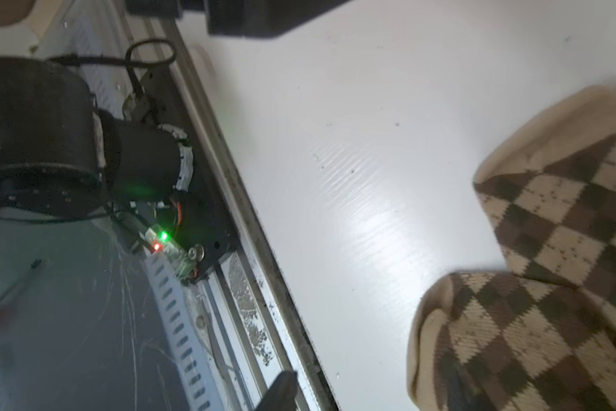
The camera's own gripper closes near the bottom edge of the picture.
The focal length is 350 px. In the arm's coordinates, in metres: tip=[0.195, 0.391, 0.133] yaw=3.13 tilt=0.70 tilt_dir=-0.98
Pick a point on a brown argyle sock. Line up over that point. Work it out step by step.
Brown argyle sock: pixel (580, 338)
Spot straight below the gripper: (452, 307)
Gap right in the image ≈ 0.063 m
Gap up in the image ≈ -0.007 m
Image right, in the arm's axes = (cos(yaw), sin(yaw)) = (cos(3.13), sin(3.13)) = (-1.000, 0.012)
Image up, in the arm's axes = (-sin(yaw), cos(yaw)) = (-0.012, -1.000)
Move = gap right × image right + gap up × image up = 0.063 × (-1.000, 0.012) + (-0.007) × (-0.012, -1.000) = (-0.063, 0.008) m
Goal = tip + move = (0.195, 0.391) + (-0.063, 0.008) = (0.132, 0.399) m
Distance to move = √((-0.063)² + 0.008²) = 0.064 m
Lined up before moving (within 0.02 m)? 0.064 ≥ 0.02, so no
